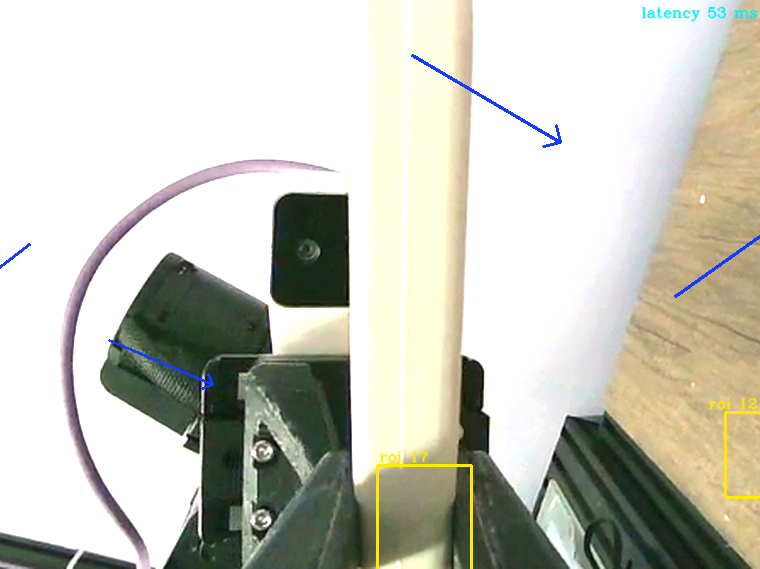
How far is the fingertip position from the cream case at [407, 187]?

About 49 mm

